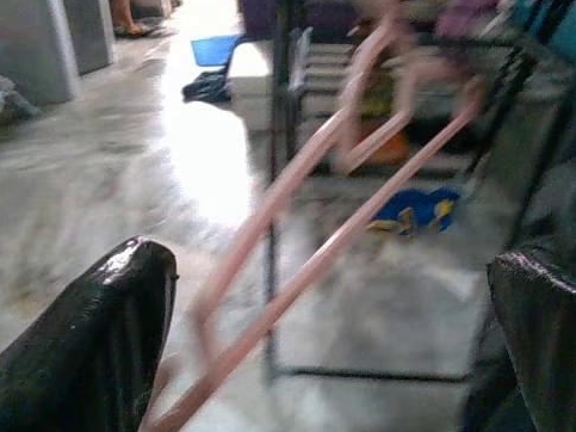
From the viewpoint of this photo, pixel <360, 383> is 933 millimeters away.
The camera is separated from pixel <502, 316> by 98 millimeters.
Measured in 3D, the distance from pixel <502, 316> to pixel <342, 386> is 890 millimeters.
